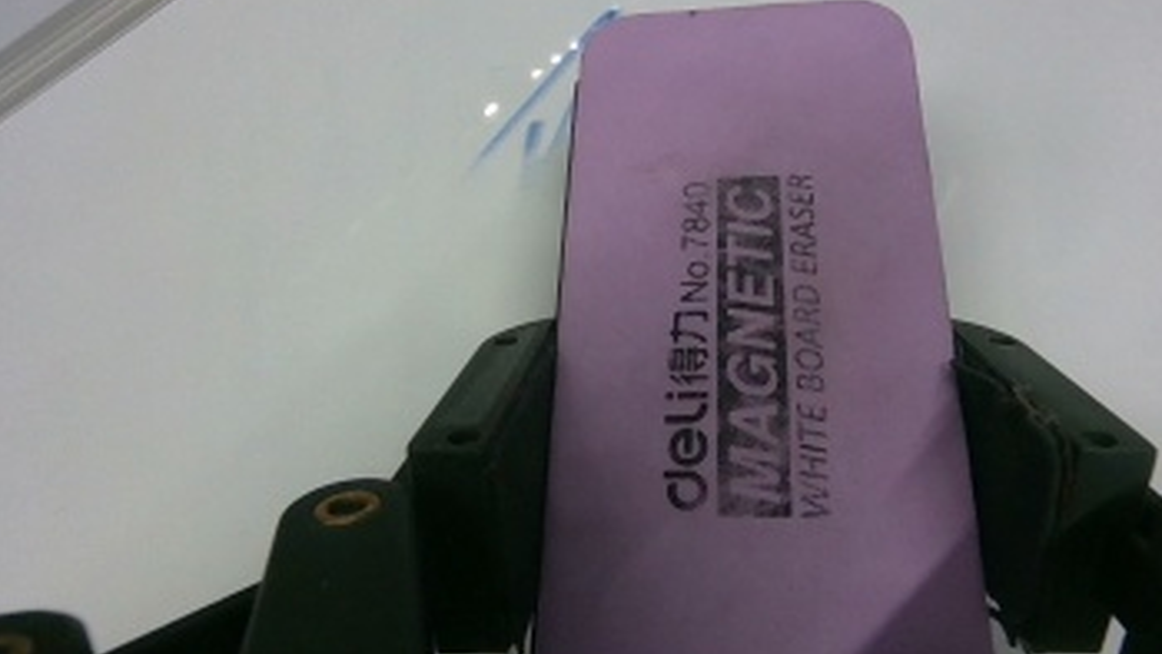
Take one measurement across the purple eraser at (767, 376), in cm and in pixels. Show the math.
True size ~ 4.5 cm
Edge pixels: (559, 376), (951, 376)
Size in pixels = 951 - 559 = 392 px
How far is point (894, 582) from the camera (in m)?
0.074
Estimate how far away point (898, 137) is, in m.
0.092
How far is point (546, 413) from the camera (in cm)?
8.2
